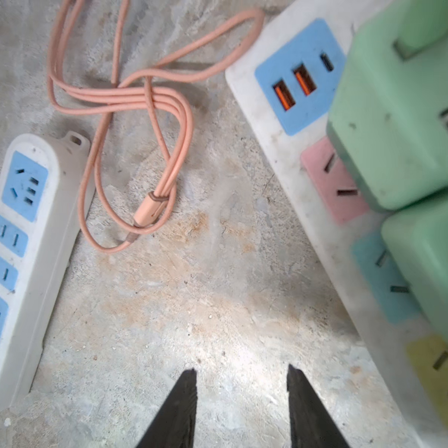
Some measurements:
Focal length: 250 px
If the power strip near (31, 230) were moved to exactly where the plug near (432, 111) is, would it look smaller in the photo?
=> no
Would an on-camera flash light the power strip more strongly than the plug?
=> no
Is the claim 'the plug is not on the left side of the photo' correct?
=> yes
Moving the plug away from the photo's centre by pushing: which side is the pusher on, left or right?
=> left
If this picture were rotated 90 degrees clockwise, which of the plug or the power strip would be further left?
=> the power strip
Hand placement for shoving the power strip toward the gripper: right or left side of it, from the camera's view?
=> left
